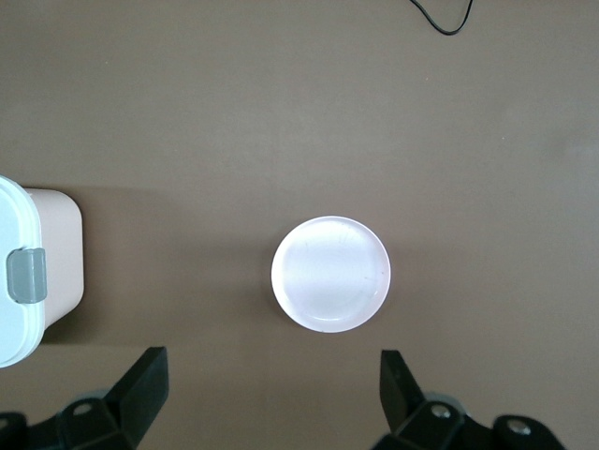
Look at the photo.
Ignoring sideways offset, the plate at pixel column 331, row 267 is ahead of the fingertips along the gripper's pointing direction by 40.9 cm.
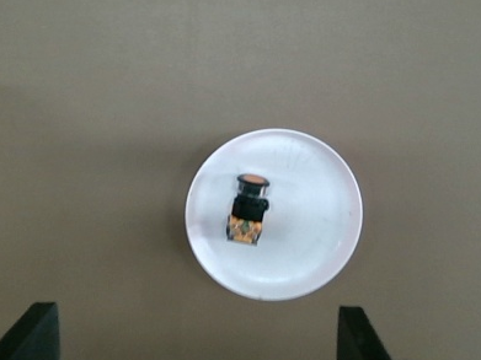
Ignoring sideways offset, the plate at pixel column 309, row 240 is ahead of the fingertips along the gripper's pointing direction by 34.6 cm.
